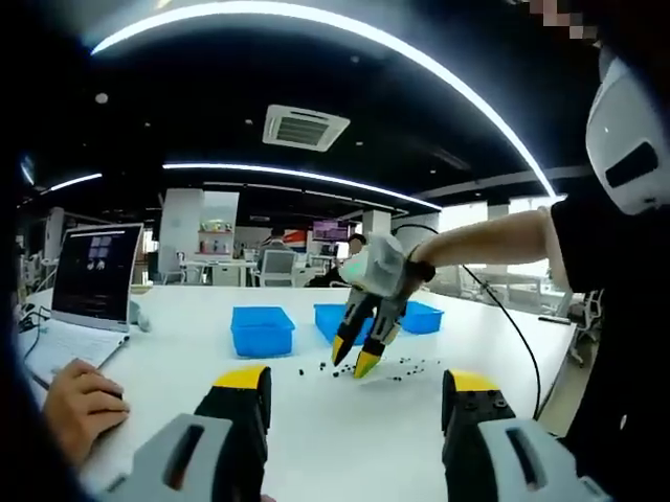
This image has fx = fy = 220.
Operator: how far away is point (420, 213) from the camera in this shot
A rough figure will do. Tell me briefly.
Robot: 5.1 m, roughly.
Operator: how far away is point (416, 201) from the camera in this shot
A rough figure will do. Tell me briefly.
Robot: 4.5 m, roughly.
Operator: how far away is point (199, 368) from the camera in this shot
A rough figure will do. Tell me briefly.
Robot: 0.3 m, roughly.
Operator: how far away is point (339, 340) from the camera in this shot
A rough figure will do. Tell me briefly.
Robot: 0.3 m, roughly.
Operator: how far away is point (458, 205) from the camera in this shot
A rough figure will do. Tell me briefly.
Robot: 4.5 m, roughly.
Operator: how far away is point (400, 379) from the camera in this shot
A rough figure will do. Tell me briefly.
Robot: 0.3 m, roughly.
